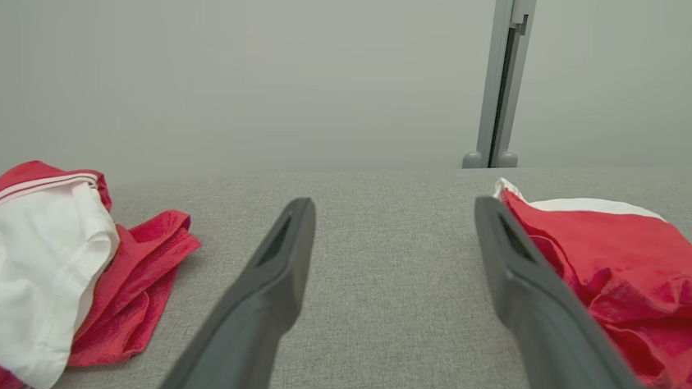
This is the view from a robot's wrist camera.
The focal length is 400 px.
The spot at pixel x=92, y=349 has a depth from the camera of 26.4 centimeters.
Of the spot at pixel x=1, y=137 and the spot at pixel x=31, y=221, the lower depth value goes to the spot at pixel x=31, y=221.
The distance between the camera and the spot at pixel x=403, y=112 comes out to 75.6 centimeters.
